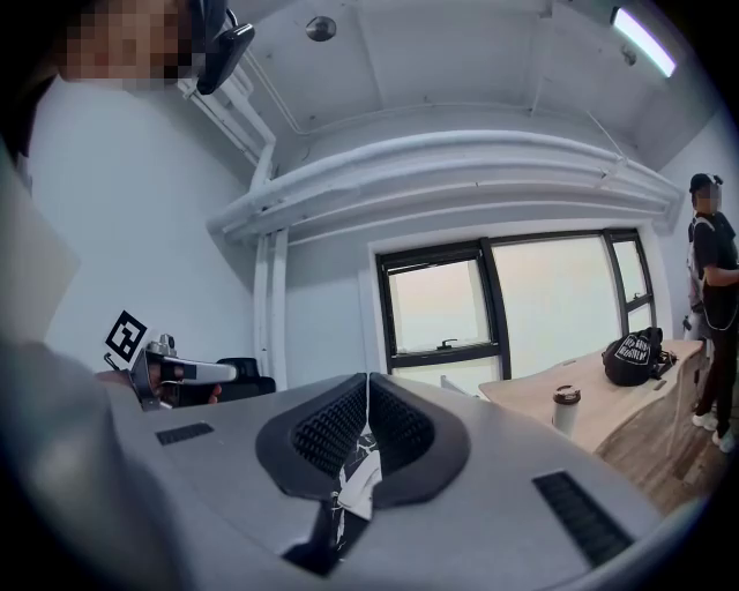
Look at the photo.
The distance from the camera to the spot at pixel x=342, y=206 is 105 cm.
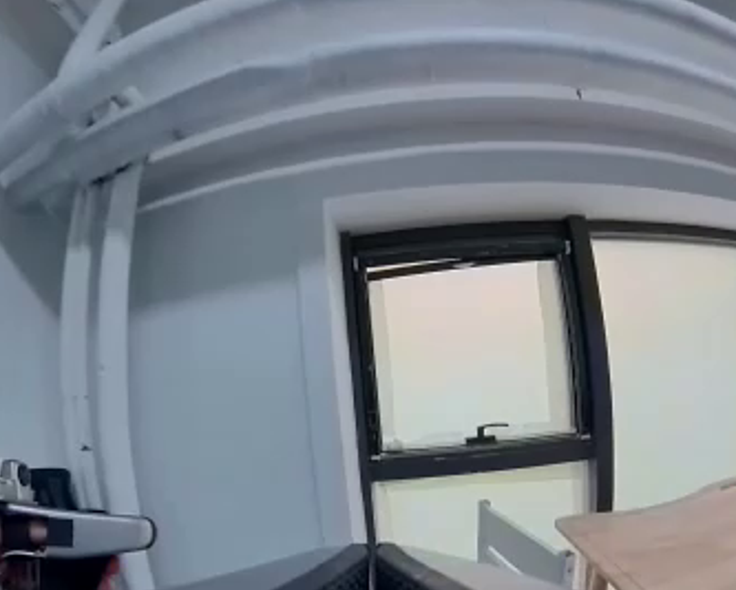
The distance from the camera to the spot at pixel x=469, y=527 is 105 cm.
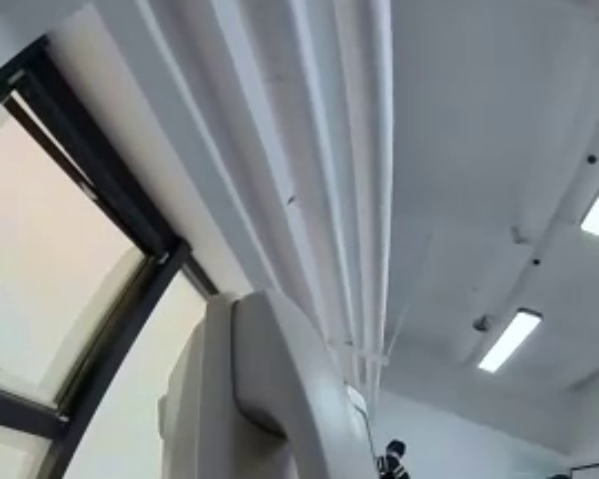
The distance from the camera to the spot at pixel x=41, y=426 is 88 cm.
